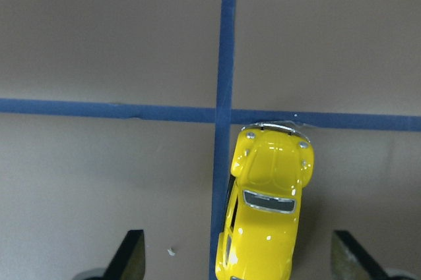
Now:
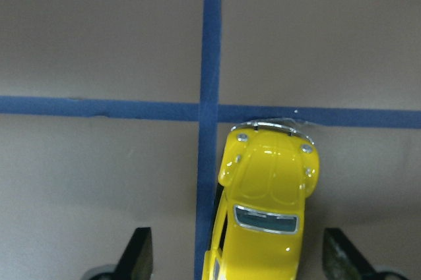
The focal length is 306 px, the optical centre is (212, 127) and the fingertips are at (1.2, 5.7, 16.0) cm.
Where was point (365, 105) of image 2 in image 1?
[355, 110]
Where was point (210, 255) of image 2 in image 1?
[223, 234]
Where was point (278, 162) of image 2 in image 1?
[279, 156]
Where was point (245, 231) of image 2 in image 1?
[252, 210]
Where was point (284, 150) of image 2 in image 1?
[285, 146]
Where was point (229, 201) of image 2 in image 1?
[239, 187]
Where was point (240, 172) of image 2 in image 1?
[248, 164]
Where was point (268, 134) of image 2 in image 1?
[271, 133]
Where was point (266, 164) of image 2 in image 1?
[270, 157]
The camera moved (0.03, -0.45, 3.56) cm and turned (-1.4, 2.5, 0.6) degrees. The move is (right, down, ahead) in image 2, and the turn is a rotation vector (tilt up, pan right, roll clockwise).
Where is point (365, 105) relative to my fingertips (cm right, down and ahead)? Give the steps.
Same point in image 1: (355, 110)
Lens distortion: small
With the camera's turn undone = (355, 110) rotated by (1.4, -2.5, -0.6) degrees = (339, 101)
Parallax in x = 339 - 365 = -26 px
Pixels from centre = 339 - 212 = 127 px
Depth = (focal length * move right - pixels from centre * move ahead) / parallax = (306 * 0.03 - 127 * 3.56) / (-26) = (9.18 - 452.12) / (-26) = -442.94 / (-26) = 17.0 cm
Right of the camera = (x - centre x) * depth / focal length = (365 - 212) * 17.0 / 306 = 8.5 cm
Down from the camera = (y - centre y) * depth / focal length = (105 - 127) * 17.0 / 306 = -1.2 cm
From the fingertips = (right, down, depth) - fingertips = (8.5, -1.2, 17.0) - (1.2, 5.7, 16.0) = (7.3, -6.9, 1.0) cm
Between the fingers? no
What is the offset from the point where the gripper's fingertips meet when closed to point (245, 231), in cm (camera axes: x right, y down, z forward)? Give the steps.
Same point in image 1: (252, 210)
Lens distortion: small
With the camera's turn undone = (252, 210) rotated by (1.4, -2.5, -0.6) degrees = (239, 201)
Parallax in y = 201 - 231 = -30 px
Pixels from centre = 201 - 127 = 74 px
Depth = (focal length * move down - pixels from centre * move ahead) / parallax = (306 * (-0.45) - 74 * 3.56) / (-30) = (-137.7 - 263.44) / (-30) = -401.14 / (-30) = 13.4 cm
Right of the camera = (x - centre x) * depth / focal length = (245 - 212) * 13.4 / 306 = 1.4 cm
Down from the camera = (y - centre y) * depth / focal length = (231 - 127) * 13.4 / 306 = 4.6 cm
From the fingertips = (right, down, depth) - fingertips = (1.4, 4.6, 13.4) - (1.2, 5.7, 16.0) = (0.2, -1.1, -2.6) cm
Between the fingers? maybe
